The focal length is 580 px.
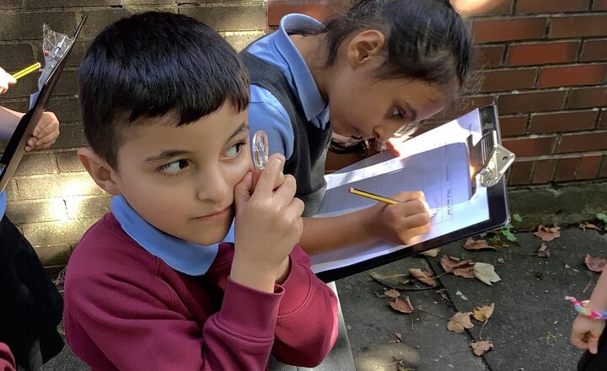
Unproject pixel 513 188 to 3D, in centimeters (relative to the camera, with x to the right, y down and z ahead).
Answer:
(109, 2, 300)

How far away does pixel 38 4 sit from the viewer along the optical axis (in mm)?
2029

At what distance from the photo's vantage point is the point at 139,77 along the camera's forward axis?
870mm

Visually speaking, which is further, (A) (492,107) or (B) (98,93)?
(A) (492,107)

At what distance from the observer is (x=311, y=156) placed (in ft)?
5.39

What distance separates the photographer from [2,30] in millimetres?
2047

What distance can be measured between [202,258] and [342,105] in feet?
2.09

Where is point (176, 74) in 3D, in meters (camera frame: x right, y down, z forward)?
(-0.19, -0.17, 0.89)

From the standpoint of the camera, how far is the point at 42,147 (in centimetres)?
174

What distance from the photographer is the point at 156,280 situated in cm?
95

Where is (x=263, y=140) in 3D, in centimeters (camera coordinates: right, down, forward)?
(-8, -9, 109)

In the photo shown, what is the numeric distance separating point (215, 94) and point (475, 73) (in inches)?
54.8

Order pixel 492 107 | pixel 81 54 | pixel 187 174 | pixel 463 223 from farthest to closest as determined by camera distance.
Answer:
pixel 81 54 > pixel 492 107 > pixel 463 223 > pixel 187 174

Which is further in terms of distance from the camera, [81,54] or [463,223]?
[81,54]

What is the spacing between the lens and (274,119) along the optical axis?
4.33 feet

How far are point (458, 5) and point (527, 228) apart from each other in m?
1.29

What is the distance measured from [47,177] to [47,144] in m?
0.68

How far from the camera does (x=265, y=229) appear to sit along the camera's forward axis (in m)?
0.94

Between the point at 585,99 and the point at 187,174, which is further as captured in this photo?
the point at 585,99

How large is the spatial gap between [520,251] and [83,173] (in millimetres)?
2096

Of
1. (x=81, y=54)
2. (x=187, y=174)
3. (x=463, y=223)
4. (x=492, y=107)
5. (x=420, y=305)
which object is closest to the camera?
(x=187, y=174)

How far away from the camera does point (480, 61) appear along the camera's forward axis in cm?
251

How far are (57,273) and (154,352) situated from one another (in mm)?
1945
